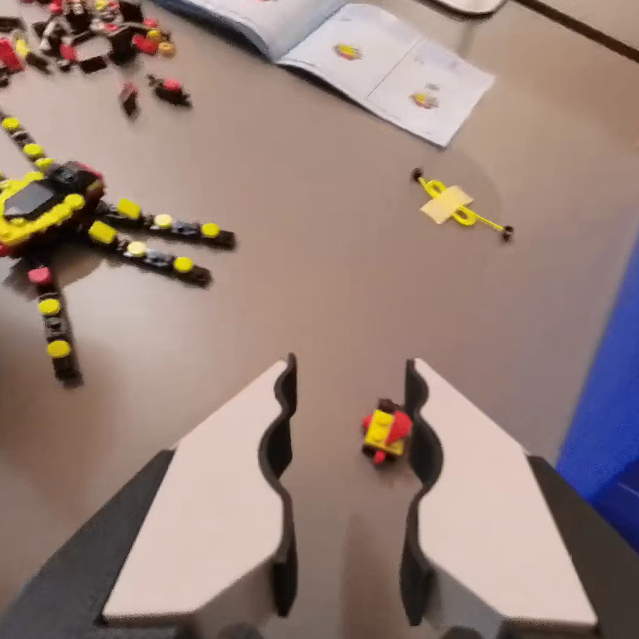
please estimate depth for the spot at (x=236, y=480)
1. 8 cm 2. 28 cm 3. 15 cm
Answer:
1
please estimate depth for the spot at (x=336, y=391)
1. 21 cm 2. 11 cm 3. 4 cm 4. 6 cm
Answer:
1
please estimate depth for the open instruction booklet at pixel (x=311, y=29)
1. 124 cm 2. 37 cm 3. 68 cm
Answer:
2
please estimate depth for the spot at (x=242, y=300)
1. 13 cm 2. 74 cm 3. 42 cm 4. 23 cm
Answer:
4
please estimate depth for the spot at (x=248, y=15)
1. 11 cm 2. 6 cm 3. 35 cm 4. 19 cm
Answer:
3
